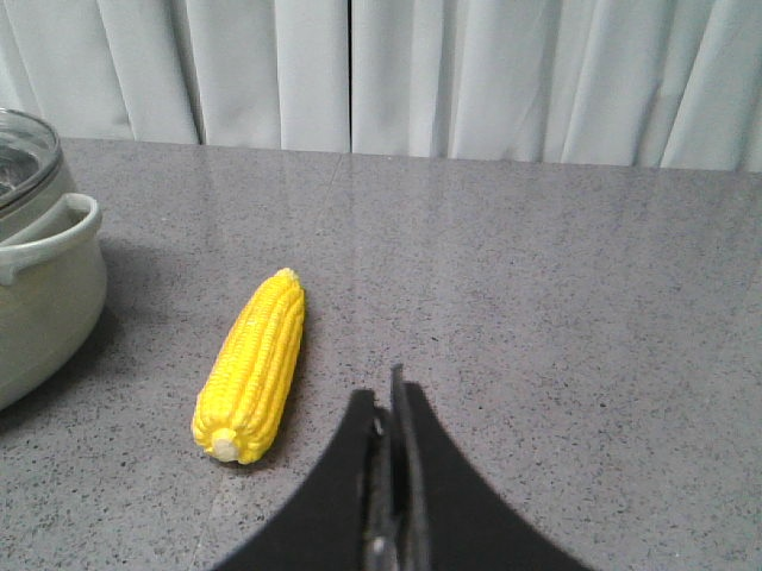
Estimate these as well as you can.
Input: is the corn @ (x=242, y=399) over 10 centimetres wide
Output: no
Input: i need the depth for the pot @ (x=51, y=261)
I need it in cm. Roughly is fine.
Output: 36 centimetres
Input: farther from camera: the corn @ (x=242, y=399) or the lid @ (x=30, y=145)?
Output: the lid
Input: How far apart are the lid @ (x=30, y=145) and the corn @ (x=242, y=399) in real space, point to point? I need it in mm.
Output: 256 millimetres
